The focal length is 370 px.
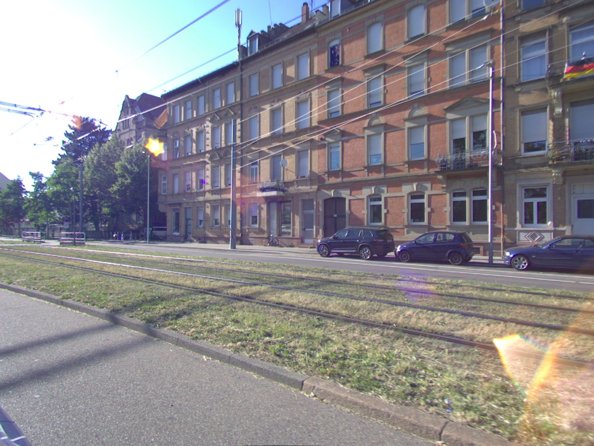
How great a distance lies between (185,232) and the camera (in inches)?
1522

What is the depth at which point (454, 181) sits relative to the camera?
69.4 feet

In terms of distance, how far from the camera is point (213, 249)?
96.0ft

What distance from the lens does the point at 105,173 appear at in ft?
165

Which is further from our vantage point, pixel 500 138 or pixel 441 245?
pixel 500 138

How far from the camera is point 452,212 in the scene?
21.4 metres

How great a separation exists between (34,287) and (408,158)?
20281mm

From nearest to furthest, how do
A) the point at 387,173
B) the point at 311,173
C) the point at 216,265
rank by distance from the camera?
1. the point at 216,265
2. the point at 387,173
3. the point at 311,173

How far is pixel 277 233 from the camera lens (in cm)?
2995

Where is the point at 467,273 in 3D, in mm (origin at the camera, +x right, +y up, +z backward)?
(6552, -1875, -14522)

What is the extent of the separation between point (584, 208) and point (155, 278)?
19566mm

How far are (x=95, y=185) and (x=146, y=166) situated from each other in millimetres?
11194

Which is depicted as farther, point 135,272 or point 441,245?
point 441,245

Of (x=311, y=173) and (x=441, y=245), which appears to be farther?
(x=311, y=173)

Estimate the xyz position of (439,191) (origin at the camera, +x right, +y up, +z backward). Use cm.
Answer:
(817, 178, -2175)

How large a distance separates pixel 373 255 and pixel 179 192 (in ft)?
85.9

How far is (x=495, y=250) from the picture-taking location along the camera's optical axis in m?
19.9

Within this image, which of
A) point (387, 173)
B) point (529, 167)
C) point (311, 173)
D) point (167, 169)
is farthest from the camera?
point (167, 169)

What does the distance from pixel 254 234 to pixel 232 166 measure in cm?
630

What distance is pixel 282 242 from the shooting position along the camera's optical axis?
29424mm

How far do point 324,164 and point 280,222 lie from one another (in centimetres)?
607

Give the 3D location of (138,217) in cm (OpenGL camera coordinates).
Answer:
(-2419, 86, -5546)

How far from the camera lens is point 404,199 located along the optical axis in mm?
23080
